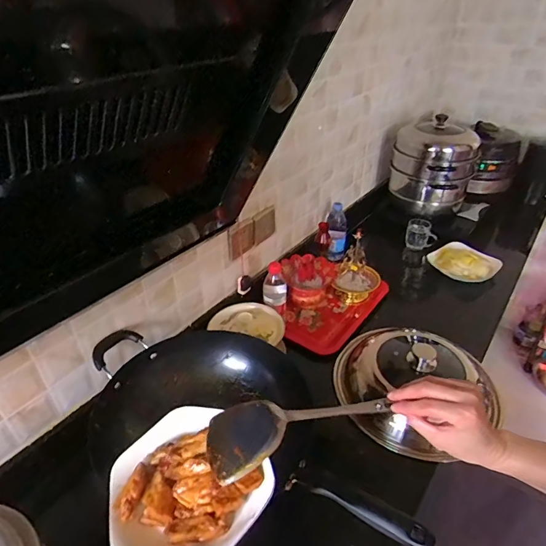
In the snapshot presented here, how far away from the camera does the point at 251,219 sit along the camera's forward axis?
1029 mm

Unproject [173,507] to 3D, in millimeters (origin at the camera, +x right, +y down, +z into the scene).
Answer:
(-117, 274, 467)

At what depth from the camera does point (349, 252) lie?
118.6 centimetres

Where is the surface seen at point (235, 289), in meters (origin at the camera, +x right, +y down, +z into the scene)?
(-0.099, 0.045, 1.069)

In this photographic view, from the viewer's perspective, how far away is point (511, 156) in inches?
66.01

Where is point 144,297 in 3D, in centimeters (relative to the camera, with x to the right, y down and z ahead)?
(-27.1, 5.2, 84.2)

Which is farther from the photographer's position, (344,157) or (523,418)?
(523,418)

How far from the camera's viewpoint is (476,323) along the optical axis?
1.709 m

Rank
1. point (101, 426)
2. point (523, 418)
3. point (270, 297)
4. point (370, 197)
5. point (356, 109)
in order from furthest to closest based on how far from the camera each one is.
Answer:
point (523, 418), point (370, 197), point (356, 109), point (270, 297), point (101, 426)

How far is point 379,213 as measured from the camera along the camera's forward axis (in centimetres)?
165.9

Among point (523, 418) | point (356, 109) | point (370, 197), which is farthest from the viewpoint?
point (523, 418)

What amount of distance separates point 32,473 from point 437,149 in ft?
4.722

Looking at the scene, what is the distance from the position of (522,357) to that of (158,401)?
2129 mm

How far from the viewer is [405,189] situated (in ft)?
5.071

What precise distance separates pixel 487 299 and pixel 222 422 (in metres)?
1.493

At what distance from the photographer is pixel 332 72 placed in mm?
1131

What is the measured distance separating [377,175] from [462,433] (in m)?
1.327

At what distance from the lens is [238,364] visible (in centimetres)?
77.2

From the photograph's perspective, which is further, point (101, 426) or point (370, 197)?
point (370, 197)

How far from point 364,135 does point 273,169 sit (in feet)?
2.098

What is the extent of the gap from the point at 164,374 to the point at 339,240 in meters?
0.799

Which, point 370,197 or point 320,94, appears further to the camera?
point 370,197

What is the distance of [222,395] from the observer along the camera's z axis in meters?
0.832
